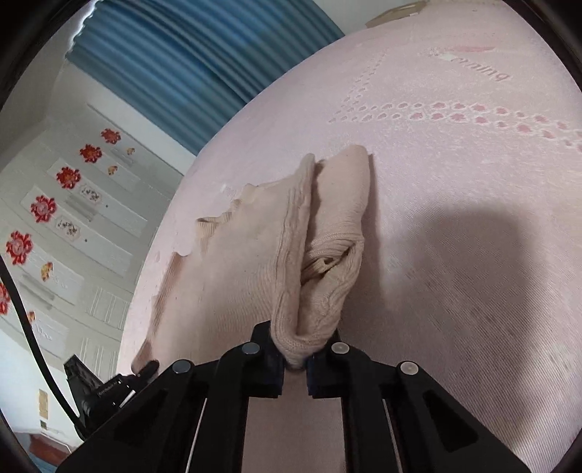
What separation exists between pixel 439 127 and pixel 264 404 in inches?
11.42

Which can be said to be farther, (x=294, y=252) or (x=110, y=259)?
(x=110, y=259)

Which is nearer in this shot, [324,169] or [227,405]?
[227,405]

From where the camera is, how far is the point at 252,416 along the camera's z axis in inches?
5.60

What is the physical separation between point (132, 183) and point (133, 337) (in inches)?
76.87

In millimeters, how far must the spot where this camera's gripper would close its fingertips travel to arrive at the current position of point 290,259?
32

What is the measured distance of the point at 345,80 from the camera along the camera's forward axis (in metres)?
0.39

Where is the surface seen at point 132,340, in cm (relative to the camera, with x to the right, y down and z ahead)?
(-45.7, 25.4, 47.3)

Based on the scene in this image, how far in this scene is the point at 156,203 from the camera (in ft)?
6.40

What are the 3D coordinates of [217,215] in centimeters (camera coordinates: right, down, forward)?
(-15.1, -6.6, 41.4)

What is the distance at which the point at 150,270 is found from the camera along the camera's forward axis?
2.145ft

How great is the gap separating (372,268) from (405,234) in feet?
0.11

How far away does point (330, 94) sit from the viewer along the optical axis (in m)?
0.38

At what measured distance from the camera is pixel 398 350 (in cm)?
11.1

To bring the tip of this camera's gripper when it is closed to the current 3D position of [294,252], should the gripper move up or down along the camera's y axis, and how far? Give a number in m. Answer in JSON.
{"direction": "up", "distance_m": 0.035}

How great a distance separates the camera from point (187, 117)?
6.013 feet

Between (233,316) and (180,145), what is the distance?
2.60 metres

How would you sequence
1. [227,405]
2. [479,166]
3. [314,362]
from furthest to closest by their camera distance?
1. [479,166]
2. [314,362]
3. [227,405]

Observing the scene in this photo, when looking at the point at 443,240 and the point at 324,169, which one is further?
the point at 324,169

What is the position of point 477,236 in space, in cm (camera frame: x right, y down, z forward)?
(11.4, -0.9, 10.8)

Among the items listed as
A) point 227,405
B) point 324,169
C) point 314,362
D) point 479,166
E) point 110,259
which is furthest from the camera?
point 110,259

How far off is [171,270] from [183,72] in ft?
7.07

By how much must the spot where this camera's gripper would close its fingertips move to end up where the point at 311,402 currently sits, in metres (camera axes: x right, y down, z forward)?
(0.009, 0.063, -0.006)

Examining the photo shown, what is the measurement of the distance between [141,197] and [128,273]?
80.4 centimetres

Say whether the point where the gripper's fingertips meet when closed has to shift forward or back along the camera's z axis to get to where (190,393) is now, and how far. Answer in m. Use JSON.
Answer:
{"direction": "back", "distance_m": 0.070}

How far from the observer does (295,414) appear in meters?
0.12

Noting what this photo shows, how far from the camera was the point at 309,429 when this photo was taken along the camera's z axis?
112 mm
